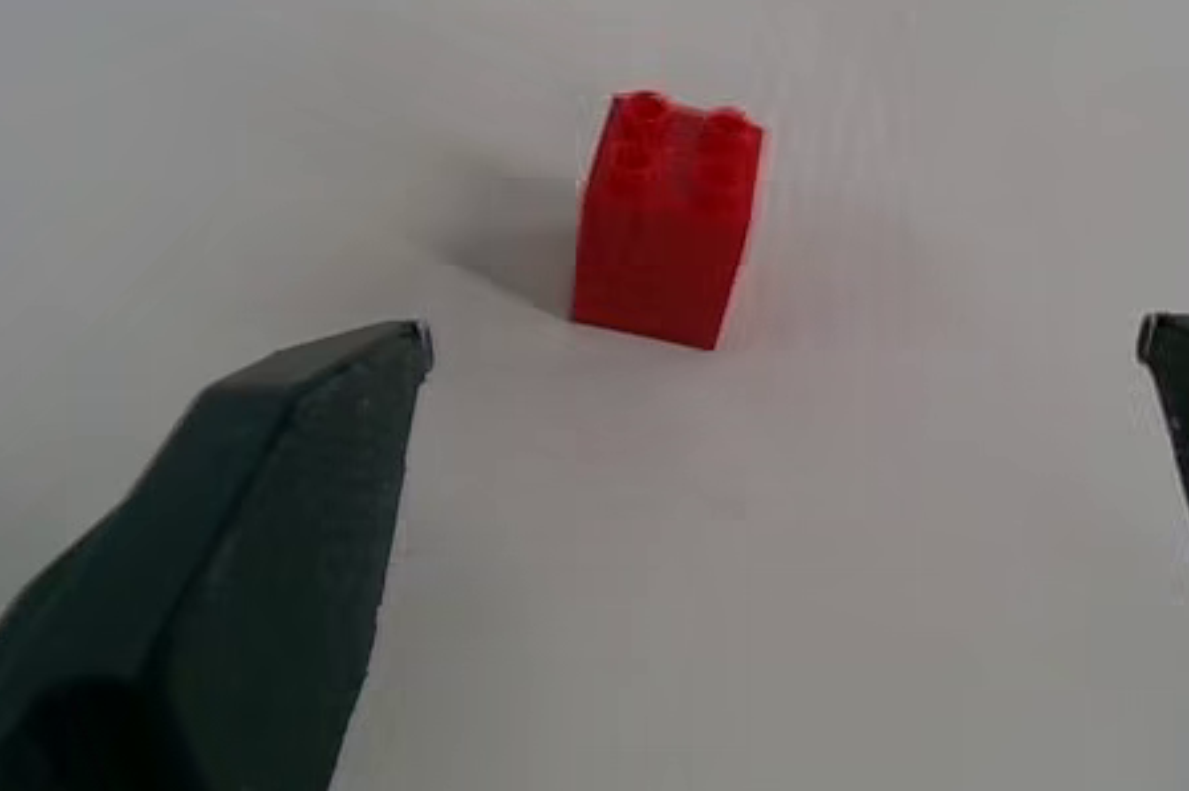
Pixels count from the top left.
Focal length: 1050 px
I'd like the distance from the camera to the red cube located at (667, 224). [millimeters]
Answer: 195 mm
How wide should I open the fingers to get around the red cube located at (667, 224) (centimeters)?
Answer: 3.1 cm
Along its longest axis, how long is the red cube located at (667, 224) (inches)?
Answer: 1.9 in
